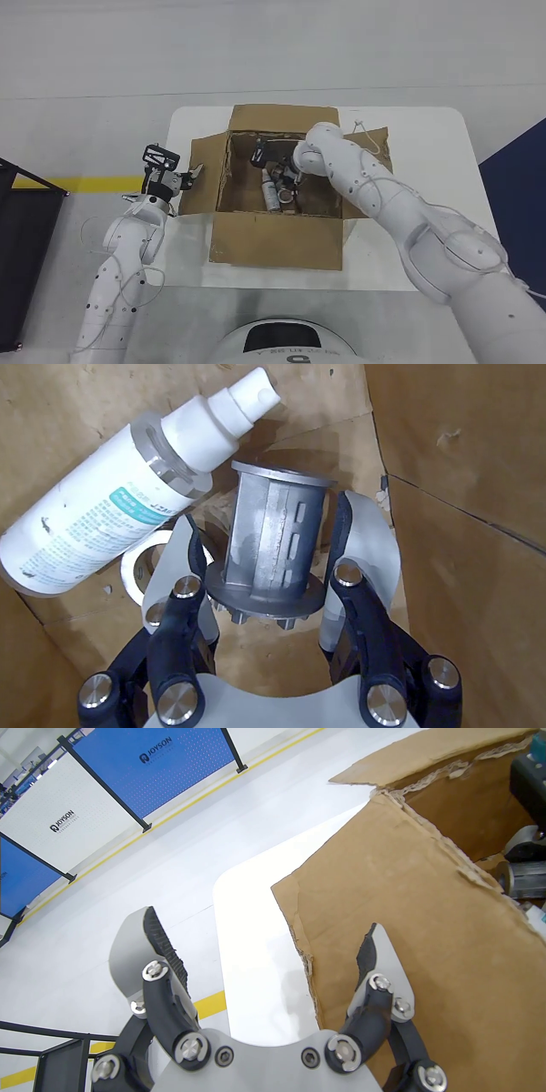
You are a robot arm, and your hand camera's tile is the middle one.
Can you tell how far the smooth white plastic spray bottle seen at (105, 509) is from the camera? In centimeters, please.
Somewhere near 10.5 centimeters.
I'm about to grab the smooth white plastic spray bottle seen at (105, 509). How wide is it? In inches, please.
1.4 inches or so.
